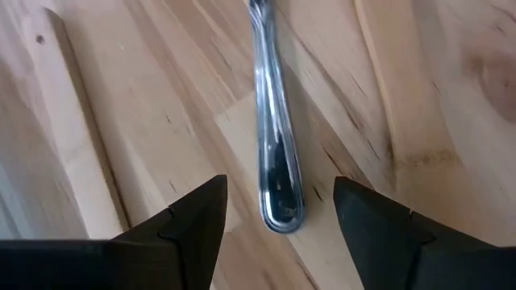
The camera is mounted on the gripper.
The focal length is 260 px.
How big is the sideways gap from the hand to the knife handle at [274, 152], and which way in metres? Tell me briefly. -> I'd say 0.004 meters left.
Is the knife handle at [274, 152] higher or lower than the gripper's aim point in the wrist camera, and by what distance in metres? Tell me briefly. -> Moving 0.013 meters up aligns it.
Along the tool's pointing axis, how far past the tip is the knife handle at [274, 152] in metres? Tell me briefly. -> 0.013 meters forward.
